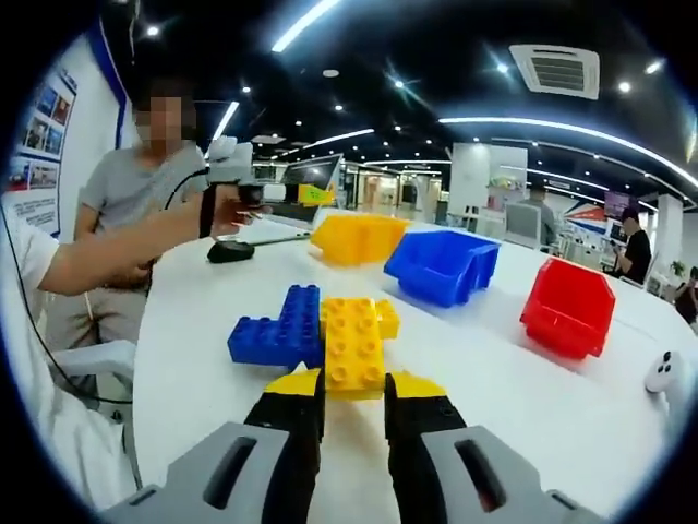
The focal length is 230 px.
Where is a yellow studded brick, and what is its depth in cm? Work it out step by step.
Pixel: (352, 344)
Edge pixels: (325, 346), (383, 343)
Span in the image = sqrt((383 - 325)**2 + (346 - 343)**2) = 58 px
True span ~ 3.2 cm
Depth = focal length * true span / span in the image = 230 * 3.2 / 58 = 12.7 cm
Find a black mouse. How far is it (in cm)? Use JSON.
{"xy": [230, 251], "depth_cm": 39.6}
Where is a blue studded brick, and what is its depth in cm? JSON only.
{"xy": [277, 328], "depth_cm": 15.9}
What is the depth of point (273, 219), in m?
0.788
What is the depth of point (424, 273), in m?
0.283
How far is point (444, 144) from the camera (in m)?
4.516
